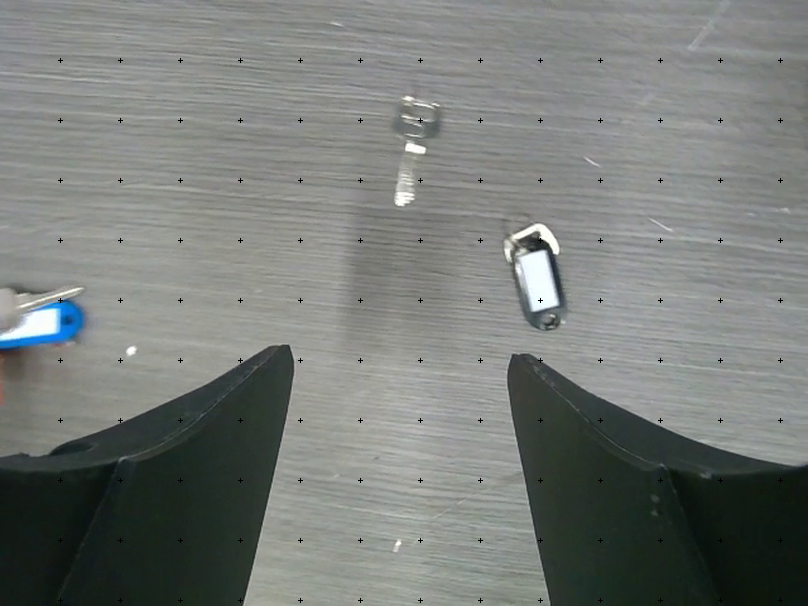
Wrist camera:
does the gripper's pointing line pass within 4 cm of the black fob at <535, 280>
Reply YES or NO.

NO.

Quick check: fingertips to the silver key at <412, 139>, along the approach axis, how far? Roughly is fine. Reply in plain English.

Approximately 14 cm.

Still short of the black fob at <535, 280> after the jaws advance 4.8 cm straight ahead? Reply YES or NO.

YES.

